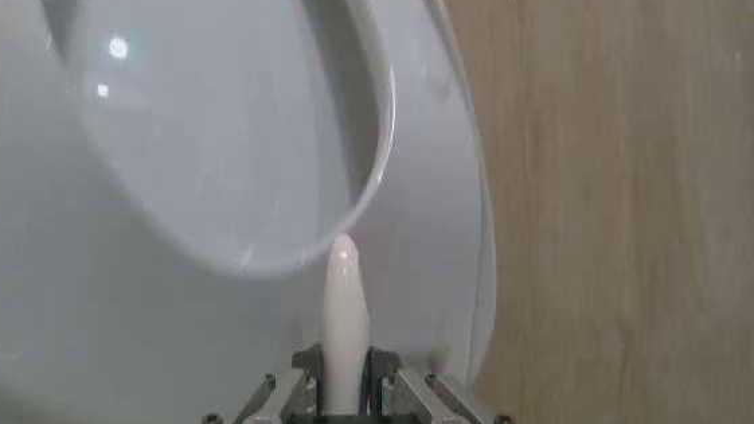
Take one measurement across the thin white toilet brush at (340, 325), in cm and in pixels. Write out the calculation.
Actual size: about 2.0 cm
Edge pixels: (323, 325), (370, 325)
Apparent size = 370 - 323 = 47 px
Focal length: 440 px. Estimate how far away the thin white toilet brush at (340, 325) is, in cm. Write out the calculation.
Distance from the camera = focal length * actual size / apparent size = 440 * 2.0 / 47 = 18.7 cm
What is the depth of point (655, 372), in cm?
49.6
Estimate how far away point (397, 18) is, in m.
0.330
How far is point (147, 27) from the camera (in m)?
0.274
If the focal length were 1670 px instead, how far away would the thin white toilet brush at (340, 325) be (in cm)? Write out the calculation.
Distance from the camera = focal length * actual size / apparent size = 1670 * 2.0 / 47 = 71.1 cm
